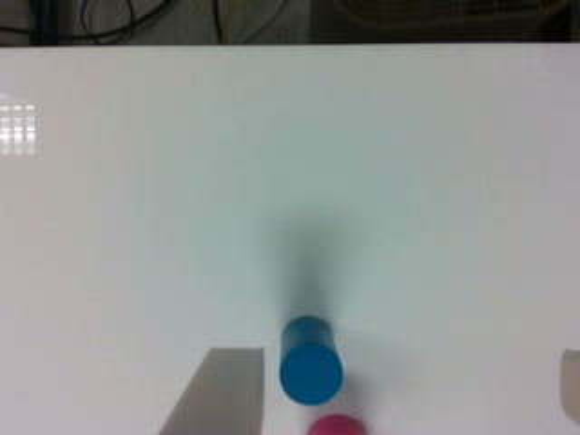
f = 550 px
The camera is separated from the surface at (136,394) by 0.306 m.
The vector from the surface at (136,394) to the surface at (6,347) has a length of 0.075 m.
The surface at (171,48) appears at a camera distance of 0.303 m.
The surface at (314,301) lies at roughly 0.306 m from the camera.
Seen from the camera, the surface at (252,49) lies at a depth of 0.304 m.
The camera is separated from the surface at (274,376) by 0.306 m.
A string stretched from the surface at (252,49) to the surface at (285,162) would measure 0.064 m.
